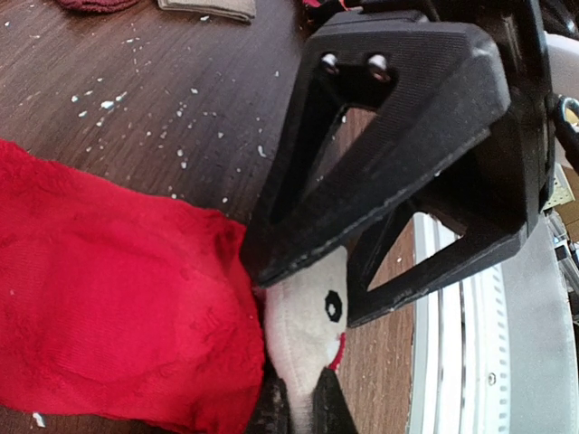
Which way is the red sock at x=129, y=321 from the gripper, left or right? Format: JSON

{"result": "left"}

